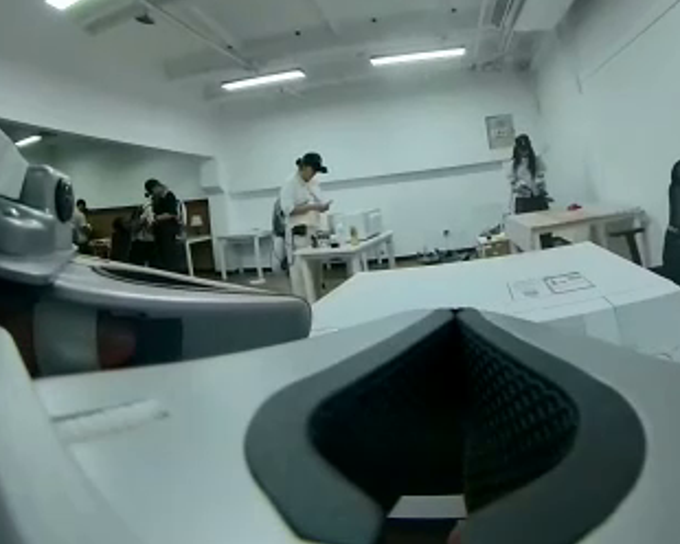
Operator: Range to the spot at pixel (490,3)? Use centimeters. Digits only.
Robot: 256.4
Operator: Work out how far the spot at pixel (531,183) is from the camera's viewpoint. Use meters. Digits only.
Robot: 3.069
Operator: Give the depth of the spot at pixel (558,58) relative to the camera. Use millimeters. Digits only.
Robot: 2871
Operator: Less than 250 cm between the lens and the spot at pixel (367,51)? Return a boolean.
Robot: False
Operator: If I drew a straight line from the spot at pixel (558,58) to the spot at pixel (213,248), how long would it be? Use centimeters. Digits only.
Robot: 652.3
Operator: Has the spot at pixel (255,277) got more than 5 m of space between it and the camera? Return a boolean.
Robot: True
